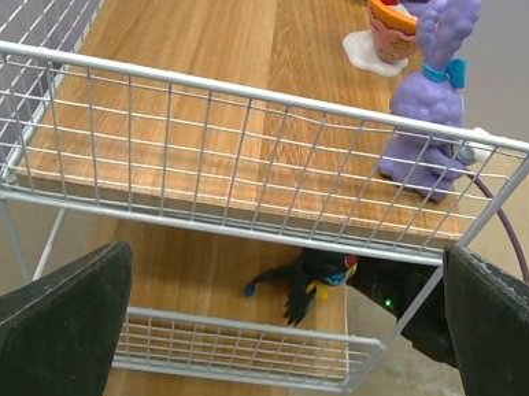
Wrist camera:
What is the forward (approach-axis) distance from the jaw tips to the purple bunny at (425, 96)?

8.7 cm

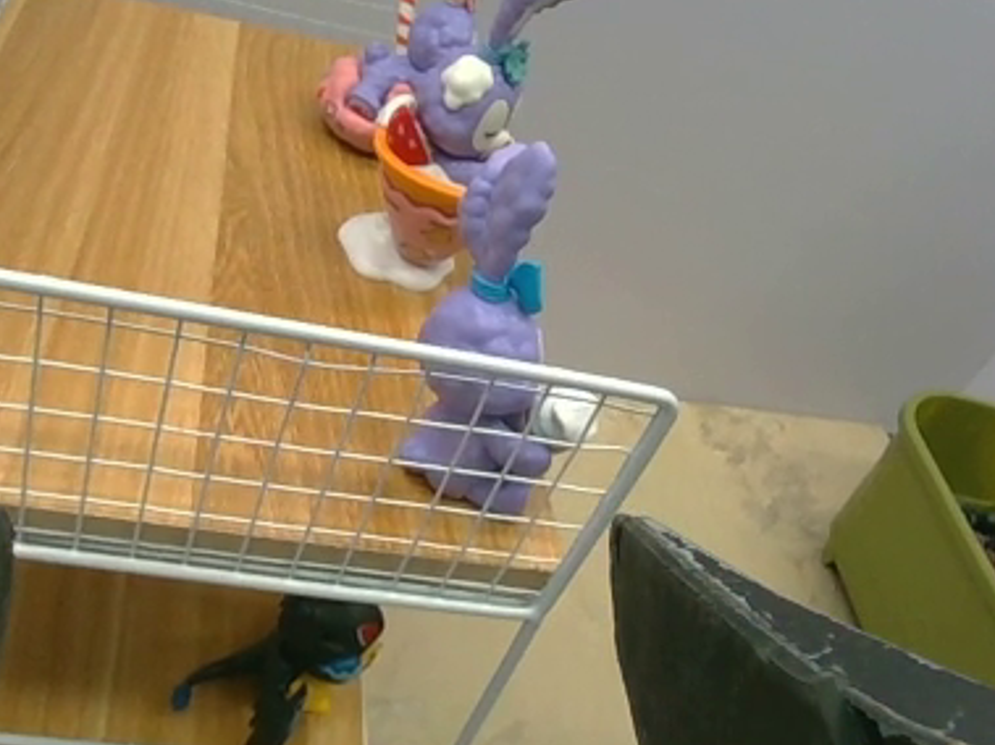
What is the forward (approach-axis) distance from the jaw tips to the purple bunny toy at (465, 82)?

16.6 cm

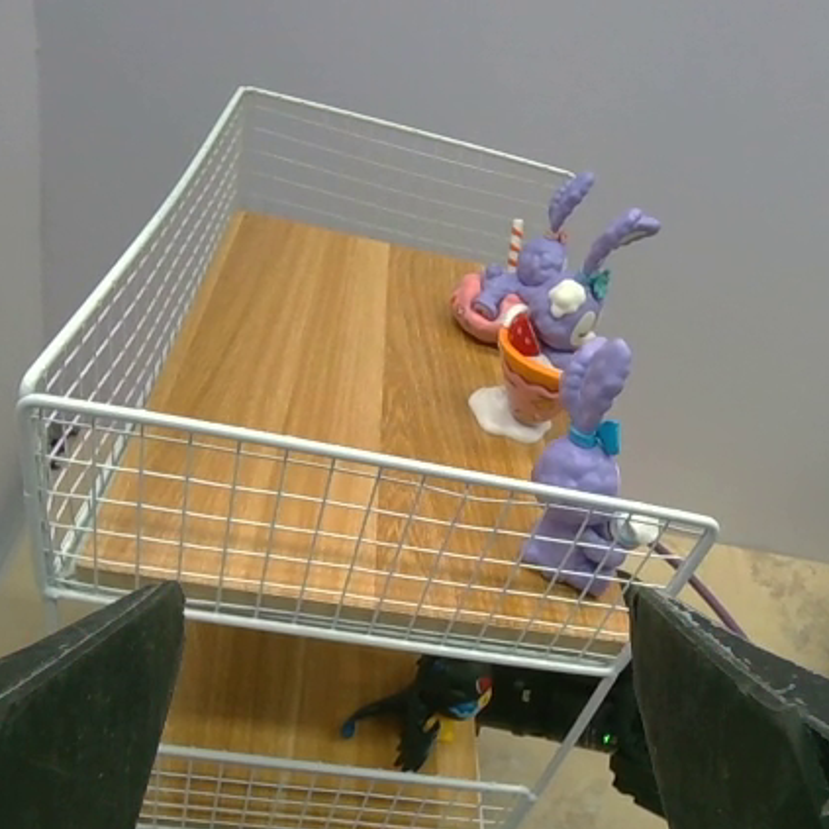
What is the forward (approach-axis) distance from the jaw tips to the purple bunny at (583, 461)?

9.4 cm

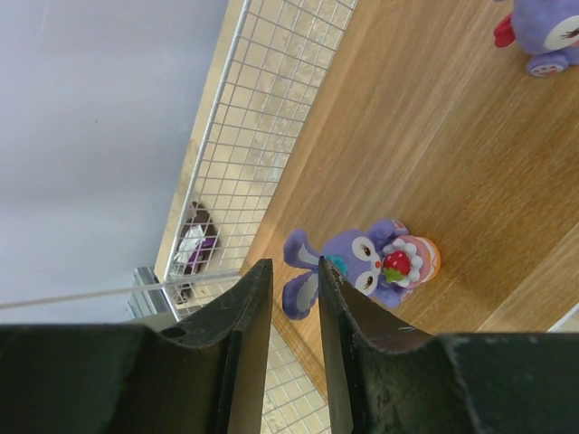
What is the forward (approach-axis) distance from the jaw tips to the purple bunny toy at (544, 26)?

3.8 cm

